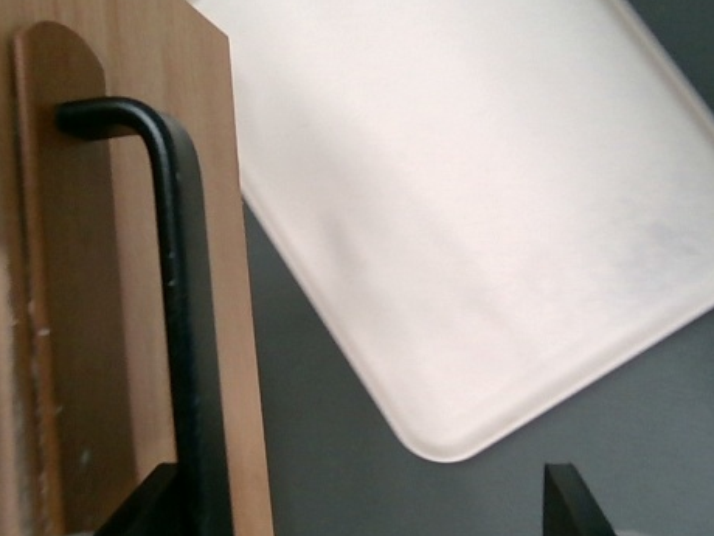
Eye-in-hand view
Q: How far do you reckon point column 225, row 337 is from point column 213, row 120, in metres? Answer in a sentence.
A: Point column 225, row 337 and point column 213, row 120 are 0.084 meters apart.
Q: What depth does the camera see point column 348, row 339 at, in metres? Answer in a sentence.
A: Point column 348, row 339 is at a depth of 0.414 meters.
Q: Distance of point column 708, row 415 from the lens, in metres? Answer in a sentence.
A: In this image, the depth of point column 708, row 415 is roughly 0.355 meters.
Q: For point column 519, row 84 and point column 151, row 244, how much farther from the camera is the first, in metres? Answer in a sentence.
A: Relative to the camera, point column 519, row 84 is deeper than point column 151, row 244 by 0.195 meters.
